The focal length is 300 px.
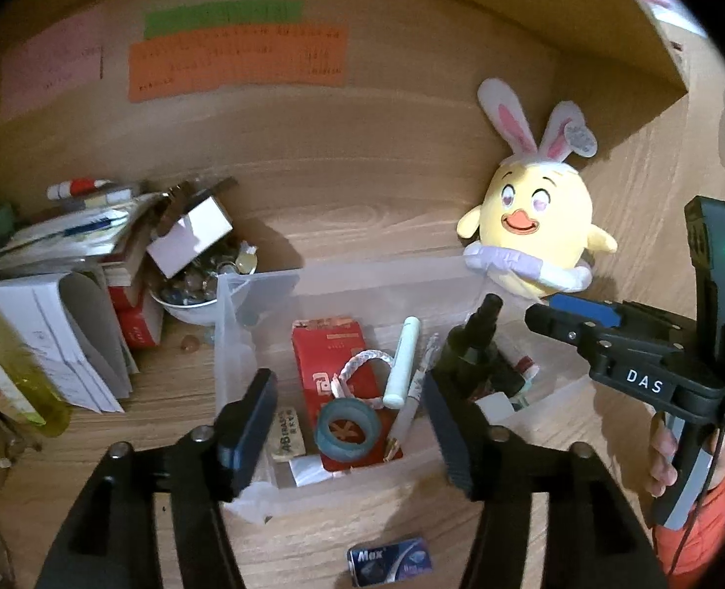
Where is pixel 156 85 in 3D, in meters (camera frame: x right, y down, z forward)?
(-0.183, -0.191, 0.176)

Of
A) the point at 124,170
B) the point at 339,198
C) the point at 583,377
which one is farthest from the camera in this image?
the point at 339,198

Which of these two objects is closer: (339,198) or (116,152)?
(116,152)

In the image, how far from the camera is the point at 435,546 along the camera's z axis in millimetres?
142

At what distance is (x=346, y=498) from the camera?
0.548 feet

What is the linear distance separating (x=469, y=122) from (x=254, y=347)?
355 millimetres

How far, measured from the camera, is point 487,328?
7.82 inches

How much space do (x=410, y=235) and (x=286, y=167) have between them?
0.614ft

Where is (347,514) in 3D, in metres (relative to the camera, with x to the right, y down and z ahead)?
(-0.008, 0.143, 0.159)

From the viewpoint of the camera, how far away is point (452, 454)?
0.258ft

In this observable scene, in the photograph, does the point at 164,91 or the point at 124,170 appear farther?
the point at 124,170

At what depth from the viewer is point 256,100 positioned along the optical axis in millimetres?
229

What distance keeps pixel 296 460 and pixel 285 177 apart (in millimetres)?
260

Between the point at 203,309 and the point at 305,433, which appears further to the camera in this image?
the point at 203,309

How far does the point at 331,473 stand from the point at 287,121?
297 millimetres

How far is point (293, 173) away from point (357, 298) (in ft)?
0.48

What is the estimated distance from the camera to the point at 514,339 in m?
0.27

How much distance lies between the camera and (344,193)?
327 millimetres

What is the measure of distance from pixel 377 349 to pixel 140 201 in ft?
0.78

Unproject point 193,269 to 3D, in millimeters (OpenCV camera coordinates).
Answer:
(-143, -22, 228)

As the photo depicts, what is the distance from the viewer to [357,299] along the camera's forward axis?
10.39 inches

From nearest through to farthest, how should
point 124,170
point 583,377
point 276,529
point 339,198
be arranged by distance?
point 276,529 → point 583,377 → point 124,170 → point 339,198

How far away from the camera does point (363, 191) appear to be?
33.5cm
